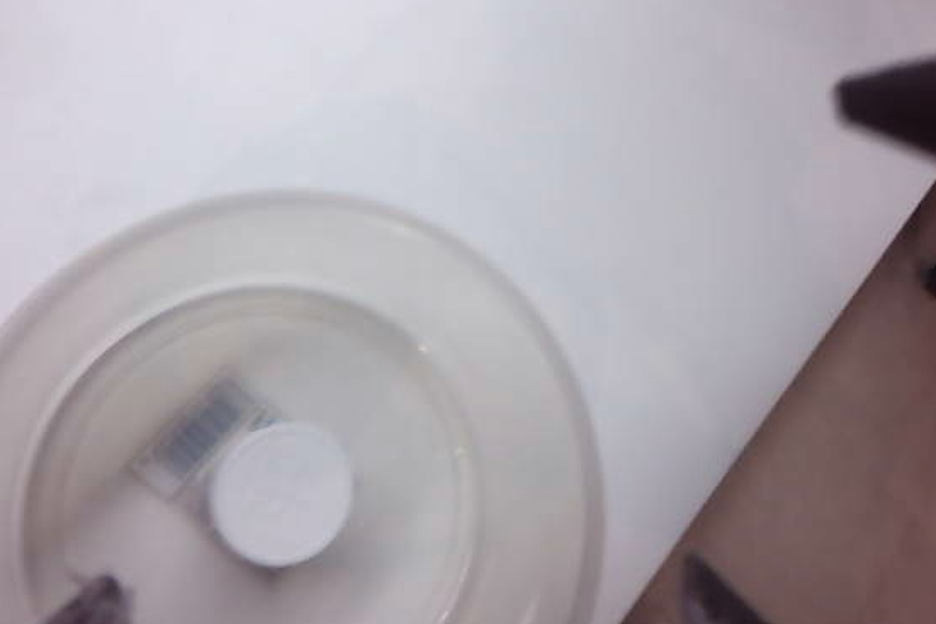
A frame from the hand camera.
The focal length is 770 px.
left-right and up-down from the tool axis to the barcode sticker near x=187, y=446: left by 8.0 centimeters and down by 8.0 centimeters
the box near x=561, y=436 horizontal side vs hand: right
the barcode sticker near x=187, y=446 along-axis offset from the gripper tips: 11.9 centimeters
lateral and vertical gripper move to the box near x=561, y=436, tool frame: right by 4.0 centimeters and down by 10.9 centimeters
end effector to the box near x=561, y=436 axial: 15.9 centimeters
